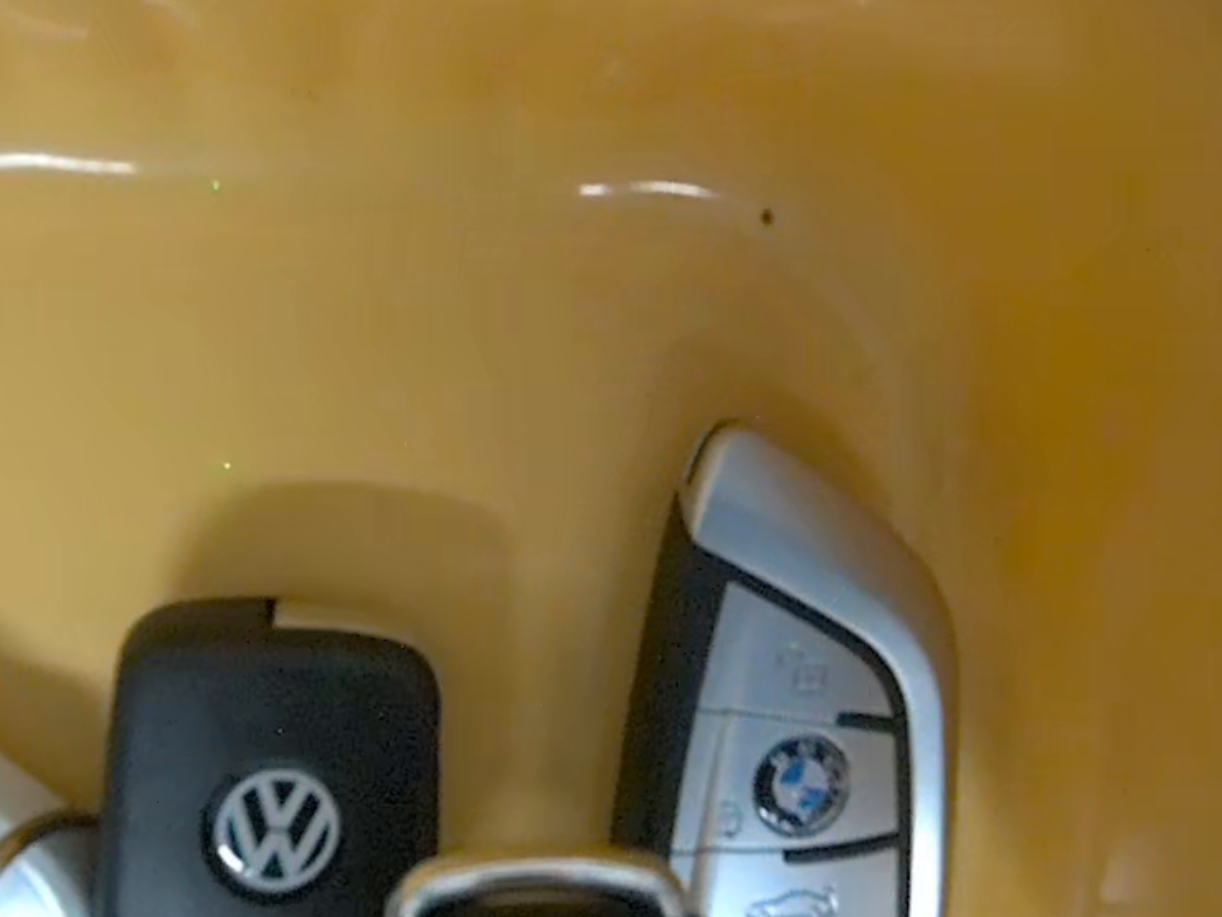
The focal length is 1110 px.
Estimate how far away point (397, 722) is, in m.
0.108
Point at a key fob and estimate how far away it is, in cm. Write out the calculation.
Pixel: (798, 658)
Edge pixels: (621, 762), (948, 780)
Apparent size = sqrt((948 - 621)^2 + (780 - 762)^2) = 327 px
Physical size ≈ 3.6 cm
Distance = focal length * physical size / apparent size = 1110 * 3.6 / 327 = 12.2 cm
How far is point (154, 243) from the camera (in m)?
0.109
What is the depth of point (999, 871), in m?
0.130
